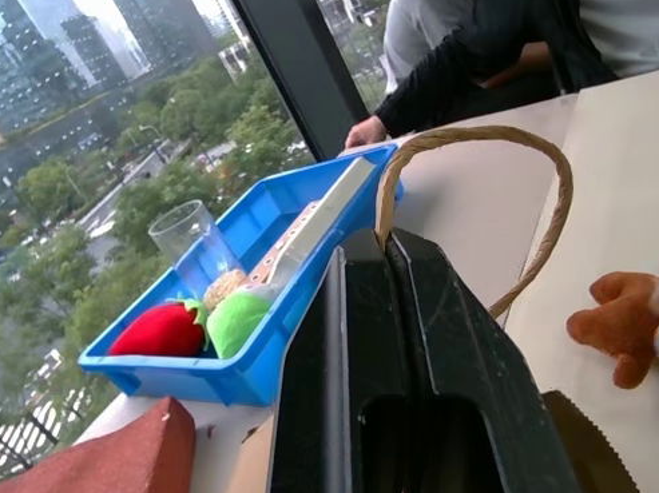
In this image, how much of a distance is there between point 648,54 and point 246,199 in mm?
642

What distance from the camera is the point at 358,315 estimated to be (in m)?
0.068

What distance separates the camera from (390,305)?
0.071 metres

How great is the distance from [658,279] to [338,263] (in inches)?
9.68

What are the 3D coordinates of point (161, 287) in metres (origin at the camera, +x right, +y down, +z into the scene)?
(-0.185, 0.046, 0.588)

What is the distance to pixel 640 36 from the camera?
2.554ft

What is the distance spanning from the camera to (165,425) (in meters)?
0.396

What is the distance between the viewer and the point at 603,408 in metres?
0.268

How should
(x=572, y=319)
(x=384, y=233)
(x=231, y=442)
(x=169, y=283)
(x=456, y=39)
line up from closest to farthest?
(x=384, y=233) < (x=572, y=319) < (x=231, y=442) < (x=169, y=283) < (x=456, y=39)

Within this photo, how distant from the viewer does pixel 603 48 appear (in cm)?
80.4

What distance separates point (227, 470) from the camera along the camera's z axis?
38.8cm

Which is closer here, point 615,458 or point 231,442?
point 615,458

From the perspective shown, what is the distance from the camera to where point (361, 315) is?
68mm

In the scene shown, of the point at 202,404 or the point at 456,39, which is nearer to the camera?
the point at 202,404

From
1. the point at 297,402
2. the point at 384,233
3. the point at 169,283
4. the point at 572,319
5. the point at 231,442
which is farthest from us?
the point at 169,283

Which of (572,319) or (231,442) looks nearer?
(572,319)

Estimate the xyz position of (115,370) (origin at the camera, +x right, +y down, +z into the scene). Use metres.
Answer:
(-0.197, 0.115, 0.496)

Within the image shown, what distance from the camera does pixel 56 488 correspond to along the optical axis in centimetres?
39.0

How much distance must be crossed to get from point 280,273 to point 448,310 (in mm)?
393

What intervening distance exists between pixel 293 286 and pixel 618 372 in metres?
0.255

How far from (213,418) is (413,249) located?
15.78 inches

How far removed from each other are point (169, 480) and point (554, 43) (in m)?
0.816

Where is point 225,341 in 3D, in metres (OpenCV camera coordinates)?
(-0.085, 0.078, 0.436)
